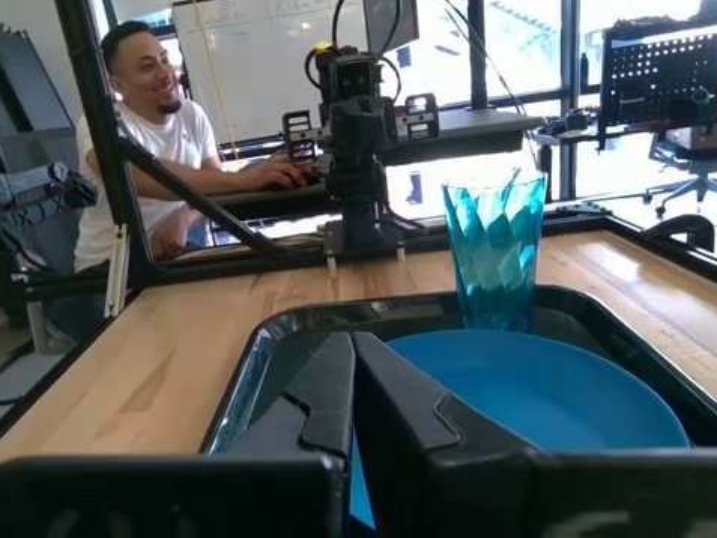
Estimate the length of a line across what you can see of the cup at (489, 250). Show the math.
Real size ~ 7.7 cm
Opposite edges: (451, 250), (537, 250)
Size in pixels = 537 - 451 = 86 px
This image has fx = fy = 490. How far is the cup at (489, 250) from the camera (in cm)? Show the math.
Distance = focal length * real size / size in pixels = 490 * 7.7 / 86 = 43.9 cm
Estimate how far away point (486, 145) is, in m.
1.01
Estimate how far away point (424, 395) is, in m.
0.07
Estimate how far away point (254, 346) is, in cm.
49.2
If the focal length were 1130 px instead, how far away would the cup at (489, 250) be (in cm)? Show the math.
Distance = focal length * real size / size in pixels = 1130 * 7.7 / 86 = 101.2 cm
